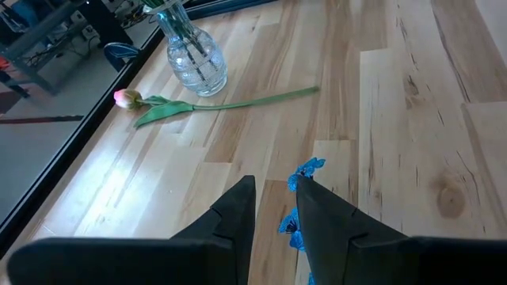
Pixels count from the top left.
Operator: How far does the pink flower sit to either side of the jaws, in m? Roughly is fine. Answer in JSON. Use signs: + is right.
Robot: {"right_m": -0.21}
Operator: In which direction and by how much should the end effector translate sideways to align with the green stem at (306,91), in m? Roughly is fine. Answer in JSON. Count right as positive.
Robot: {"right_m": 0.05}
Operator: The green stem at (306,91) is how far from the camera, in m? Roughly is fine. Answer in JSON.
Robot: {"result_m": 0.32}
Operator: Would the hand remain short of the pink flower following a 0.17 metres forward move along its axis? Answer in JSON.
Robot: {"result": true}
